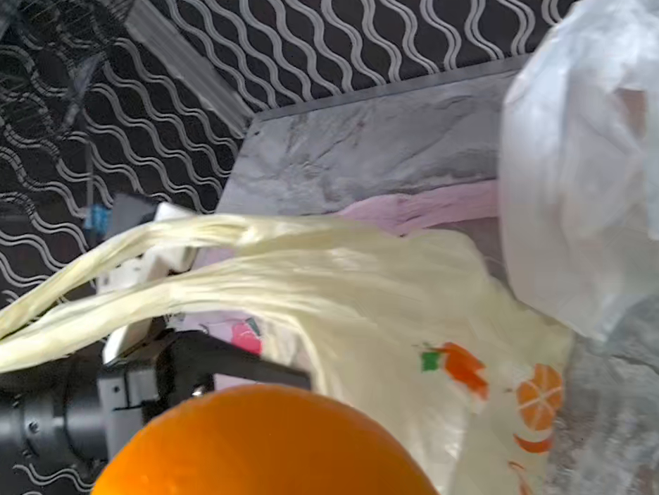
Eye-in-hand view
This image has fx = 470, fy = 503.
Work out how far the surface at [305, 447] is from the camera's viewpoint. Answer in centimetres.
7.3 centimetres
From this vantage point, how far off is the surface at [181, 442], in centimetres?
7.2 centimetres
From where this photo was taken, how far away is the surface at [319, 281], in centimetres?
21.5 centimetres
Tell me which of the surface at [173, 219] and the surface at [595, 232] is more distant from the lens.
the surface at [595, 232]
